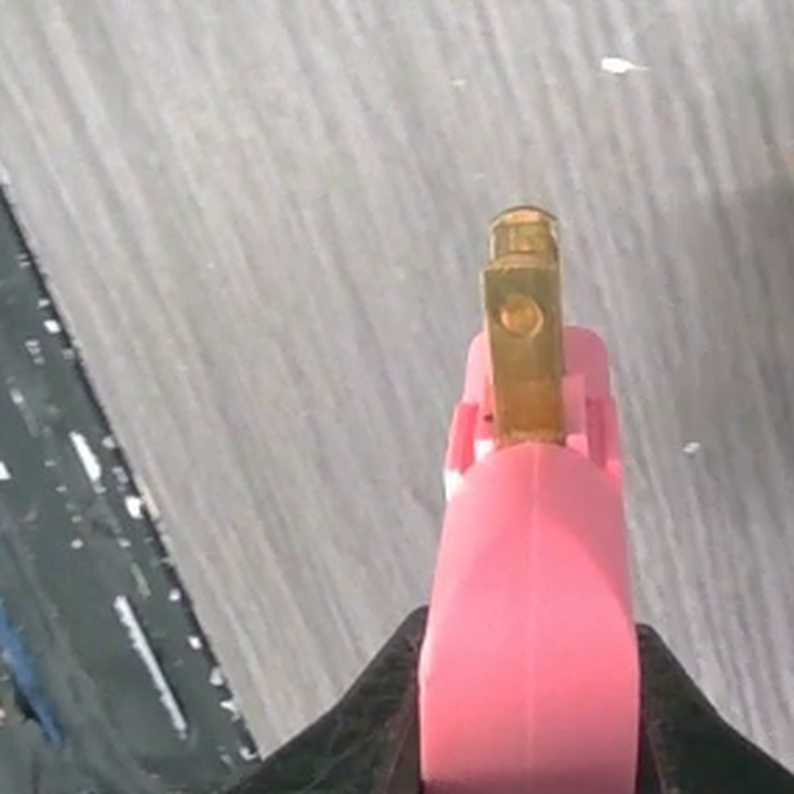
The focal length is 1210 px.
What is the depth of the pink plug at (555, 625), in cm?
9.4
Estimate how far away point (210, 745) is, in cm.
28.8
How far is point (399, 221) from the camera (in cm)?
20.0
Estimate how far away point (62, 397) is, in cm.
25.1
